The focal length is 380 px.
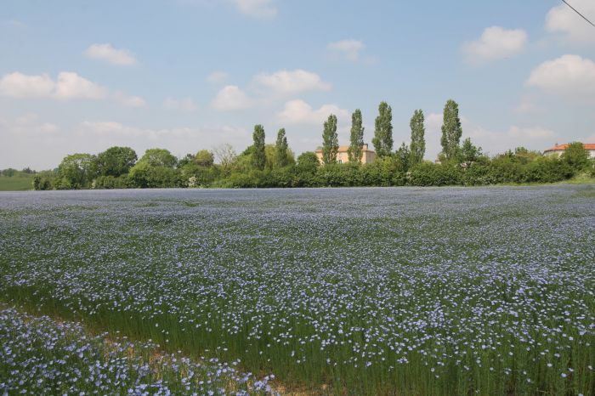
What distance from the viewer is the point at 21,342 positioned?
5805mm

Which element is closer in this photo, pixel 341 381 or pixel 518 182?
pixel 341 381

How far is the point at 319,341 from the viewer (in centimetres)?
606

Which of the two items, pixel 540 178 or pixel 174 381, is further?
pixel 540 178

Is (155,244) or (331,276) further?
(155,244)

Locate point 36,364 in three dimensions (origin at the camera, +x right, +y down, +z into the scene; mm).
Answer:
(-3484, 2233, 5078)

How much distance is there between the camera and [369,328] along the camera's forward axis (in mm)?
6508

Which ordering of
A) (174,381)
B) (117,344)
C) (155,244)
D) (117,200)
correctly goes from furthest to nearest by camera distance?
(117,200) → (155,244) → (117,344) → (174,381)

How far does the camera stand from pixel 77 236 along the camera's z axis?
700 inches

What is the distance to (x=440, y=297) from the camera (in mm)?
8055

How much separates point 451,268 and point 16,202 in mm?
50445

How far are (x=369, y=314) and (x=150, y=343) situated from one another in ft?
12.8

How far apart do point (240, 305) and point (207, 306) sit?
0.69 metres

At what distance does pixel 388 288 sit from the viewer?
8664mm

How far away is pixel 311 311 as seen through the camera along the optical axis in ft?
23.6

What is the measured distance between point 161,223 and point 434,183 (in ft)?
221

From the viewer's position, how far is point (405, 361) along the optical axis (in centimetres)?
522

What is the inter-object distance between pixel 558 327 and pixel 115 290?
9152 mm

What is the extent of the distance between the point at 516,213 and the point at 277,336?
22.2 meters

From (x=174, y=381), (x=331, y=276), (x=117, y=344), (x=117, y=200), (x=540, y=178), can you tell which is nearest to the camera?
(x=174, y=381)

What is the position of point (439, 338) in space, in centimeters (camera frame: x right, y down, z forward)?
(219, 216, 584)

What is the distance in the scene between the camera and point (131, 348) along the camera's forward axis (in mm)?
6551

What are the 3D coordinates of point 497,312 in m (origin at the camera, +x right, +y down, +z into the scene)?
(3.66, 2.09, 6.94)
